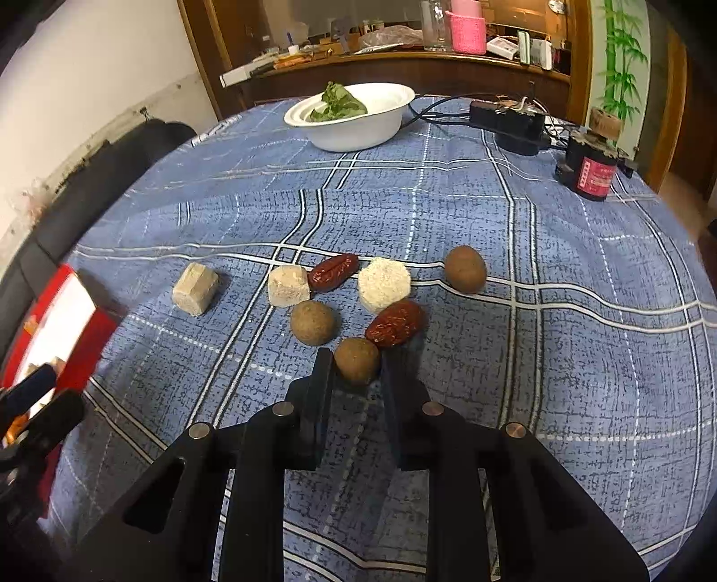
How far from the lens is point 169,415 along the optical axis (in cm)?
12.3

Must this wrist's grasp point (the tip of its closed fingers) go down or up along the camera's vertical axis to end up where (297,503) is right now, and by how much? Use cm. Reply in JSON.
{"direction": "down", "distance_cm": 5.5}

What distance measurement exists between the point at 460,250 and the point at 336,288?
74 millimetres

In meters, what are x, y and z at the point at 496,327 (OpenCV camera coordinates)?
(0.074, 0.018, 0.129)

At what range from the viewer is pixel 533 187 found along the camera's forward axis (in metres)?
0.19

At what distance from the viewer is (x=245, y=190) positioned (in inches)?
10.31

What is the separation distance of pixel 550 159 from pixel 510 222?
169mm

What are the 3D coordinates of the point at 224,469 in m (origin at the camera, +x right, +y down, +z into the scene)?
(-0.038, 0.051, 0.061)

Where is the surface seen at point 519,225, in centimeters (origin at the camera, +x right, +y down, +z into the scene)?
(11.1, -4.4, 15.7)

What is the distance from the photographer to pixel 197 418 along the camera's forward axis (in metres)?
0.12

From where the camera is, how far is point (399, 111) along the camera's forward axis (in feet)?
0.79

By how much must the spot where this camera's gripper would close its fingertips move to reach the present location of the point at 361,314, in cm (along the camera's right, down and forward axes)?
(0.3, -2.4, 1.9)

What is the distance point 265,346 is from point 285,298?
0.03 m

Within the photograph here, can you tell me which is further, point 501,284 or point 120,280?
point 120,280

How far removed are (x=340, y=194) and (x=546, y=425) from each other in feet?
0.64

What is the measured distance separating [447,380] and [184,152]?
60.7cm

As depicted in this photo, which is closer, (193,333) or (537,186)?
(193,333)

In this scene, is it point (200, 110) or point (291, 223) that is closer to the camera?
point (291, 223)

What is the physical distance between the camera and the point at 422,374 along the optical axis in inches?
4.77

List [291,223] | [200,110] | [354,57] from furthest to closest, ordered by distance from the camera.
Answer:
[200,110] > [354,57] > [291,223]

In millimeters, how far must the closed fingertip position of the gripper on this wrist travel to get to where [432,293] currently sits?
57

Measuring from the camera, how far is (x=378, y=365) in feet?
0.38

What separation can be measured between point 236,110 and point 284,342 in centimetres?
147.7

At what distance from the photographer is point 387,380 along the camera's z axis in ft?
0.32

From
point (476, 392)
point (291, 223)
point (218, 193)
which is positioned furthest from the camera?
point (218, 193)

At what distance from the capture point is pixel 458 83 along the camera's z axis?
17.89 inches

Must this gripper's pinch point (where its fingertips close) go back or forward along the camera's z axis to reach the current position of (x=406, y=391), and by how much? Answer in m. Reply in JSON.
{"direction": "back", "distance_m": 0.042}
